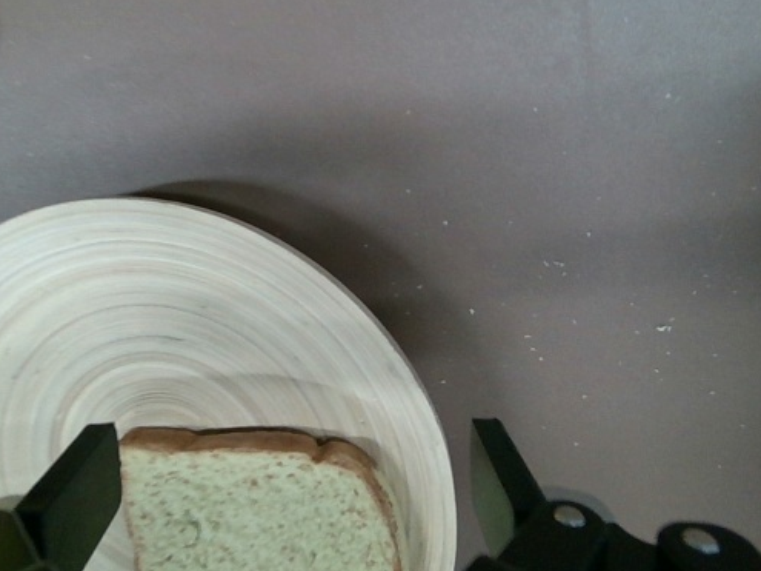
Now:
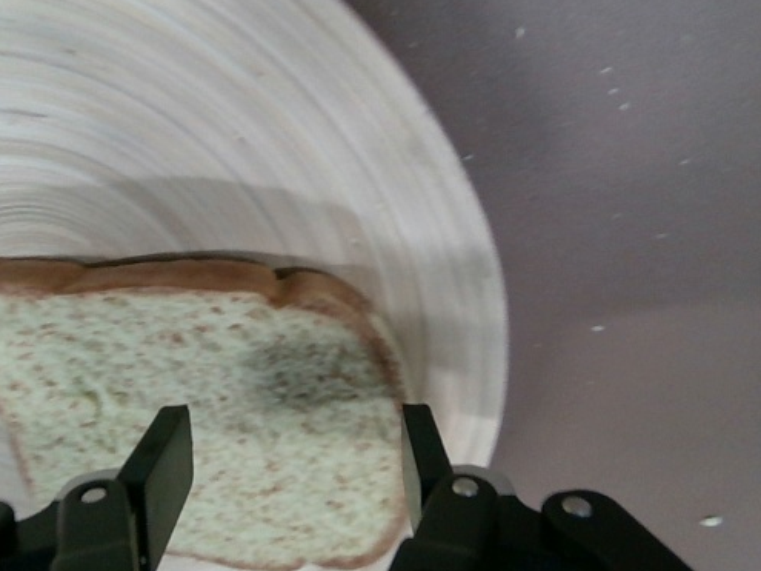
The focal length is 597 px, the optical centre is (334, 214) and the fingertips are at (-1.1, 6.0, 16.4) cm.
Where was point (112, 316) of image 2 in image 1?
[215, 467]
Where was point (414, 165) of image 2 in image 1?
[391, 377]
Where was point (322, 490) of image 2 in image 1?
out of view
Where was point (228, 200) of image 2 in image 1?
[285, 391]
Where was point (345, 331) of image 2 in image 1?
[357, 480]
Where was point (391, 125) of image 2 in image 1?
[377, 355]
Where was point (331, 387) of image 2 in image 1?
[349, 518]
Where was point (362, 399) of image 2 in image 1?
[369, 527]
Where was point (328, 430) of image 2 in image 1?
[347, 550]
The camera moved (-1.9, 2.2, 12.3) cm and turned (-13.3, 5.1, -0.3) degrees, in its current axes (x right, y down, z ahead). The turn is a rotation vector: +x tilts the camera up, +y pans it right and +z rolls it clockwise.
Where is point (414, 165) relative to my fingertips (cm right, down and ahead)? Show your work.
In image 1: (391, 377)
Lens distortion: small
Without the rotation = (391, 377) rotated by (13.3, -5.1, 0.3) degrees = (336, 234)
Disparity in x = 336 − 414 = -78 px
Pixels from centre = 336 − 334 = 2 px
Depth = (focal length × move right − pixels from centre × move ahead) ÷ disparity = (597 × (-1.9) − 2 × 12.3) ÷ (-78) = (-1134.3 − 24.6) ÷ (-78) = -1158.9 ÷ (-78) = 14.9 cm
Right of the camera = (x − centre x) × depth ÷ focal length = (414 − 334) × 14.9 ÷ 597 = 2.0 cm
Down from the camera = (y − centre y) × depth ÷ focal length = (165 − 214) × 14.9 ÷ 597 = -1.2 cm
Offset = (right, down, depth) − fingertips = (2.0, -1.2, 14.9) − (-1.1, 6.0, 16.4) = (3.1, -7.2, -1.5) cm
Would the fingertips close on that exact spot? no
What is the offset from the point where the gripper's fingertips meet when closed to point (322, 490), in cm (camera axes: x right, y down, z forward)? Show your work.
In image 1: out of view, so can't triangulate
Estimated depth ≈ 19.9 cm
Right of the camera = (x − centre x) × depth ÷ focal length = (322 − 334) × 19.9 ÷ 597 = -0.4 cm
Down from the camera = (y − centre y) × depth ÷ focal length = (490 − 214) × 19.9 ÷ 597 = 9.2 cm
Offset = (right, down, depth) − fingertips = (-0.4, 9.2, 19.9) − (-1.1, 6.0, 16.4) = (0.7, 3.2, 3.5) cm
Would the fingertips close on that exact spot? no
